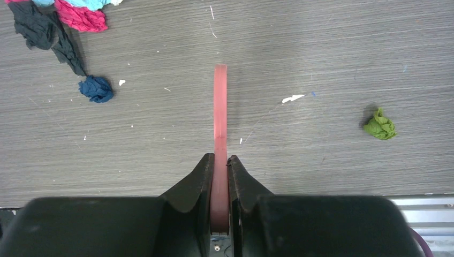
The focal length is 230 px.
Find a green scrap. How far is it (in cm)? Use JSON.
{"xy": [379, 128], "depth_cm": 28.7}
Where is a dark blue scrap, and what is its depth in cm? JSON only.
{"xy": [95, 88], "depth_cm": 30.4}
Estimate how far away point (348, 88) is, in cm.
29.8
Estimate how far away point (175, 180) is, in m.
0.352
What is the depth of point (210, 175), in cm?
11.2
